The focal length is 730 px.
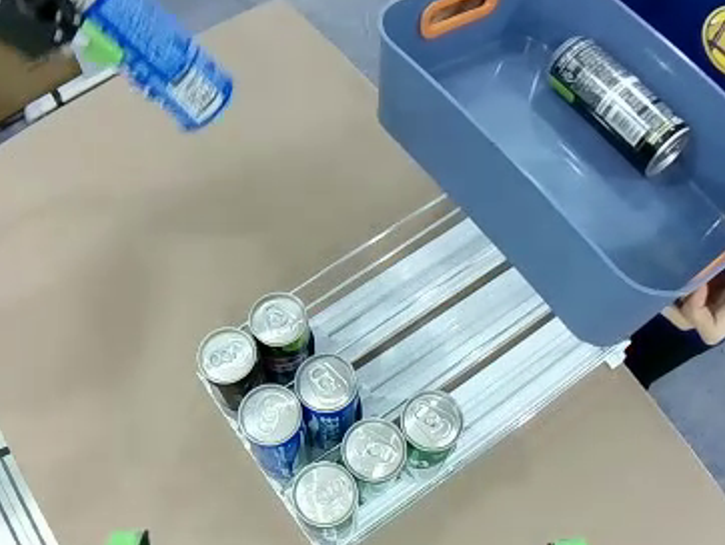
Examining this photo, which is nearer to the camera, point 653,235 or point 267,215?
point 653,235

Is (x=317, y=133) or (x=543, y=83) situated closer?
(x=543, y=83)

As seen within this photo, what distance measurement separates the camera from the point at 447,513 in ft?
2.194

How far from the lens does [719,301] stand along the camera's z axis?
1.591 ft

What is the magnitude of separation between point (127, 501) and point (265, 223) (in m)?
0.343

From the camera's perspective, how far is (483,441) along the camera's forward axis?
69.9cm

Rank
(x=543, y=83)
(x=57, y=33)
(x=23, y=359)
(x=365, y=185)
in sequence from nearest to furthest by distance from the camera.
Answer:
1. (x=57, y=33)
2. (x=543, y=83)
3. (x=23, y=359)
4. (x=365, y=185)

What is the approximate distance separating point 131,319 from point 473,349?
0.369 metres

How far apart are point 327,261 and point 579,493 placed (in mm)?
365

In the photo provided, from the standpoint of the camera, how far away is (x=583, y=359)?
0.740 meters

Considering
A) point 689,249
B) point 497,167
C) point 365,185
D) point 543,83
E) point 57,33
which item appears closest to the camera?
point 57,33

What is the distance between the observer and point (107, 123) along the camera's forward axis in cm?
88.8

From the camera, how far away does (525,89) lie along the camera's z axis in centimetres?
60.0

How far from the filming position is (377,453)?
0.555m

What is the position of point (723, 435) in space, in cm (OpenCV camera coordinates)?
(92.1, 39.1, 164.2)

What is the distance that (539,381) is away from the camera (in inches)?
28.72

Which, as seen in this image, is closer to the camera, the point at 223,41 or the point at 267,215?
the point at 267,215

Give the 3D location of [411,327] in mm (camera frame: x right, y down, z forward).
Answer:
(52, 57, 757)

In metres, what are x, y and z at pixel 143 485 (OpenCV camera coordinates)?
(-0.220, 0.211, 0.677)

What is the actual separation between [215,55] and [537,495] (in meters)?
0.690

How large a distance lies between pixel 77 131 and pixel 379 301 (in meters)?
0.460

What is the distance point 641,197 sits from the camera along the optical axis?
1.791 ft

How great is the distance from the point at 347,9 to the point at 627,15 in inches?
71.85
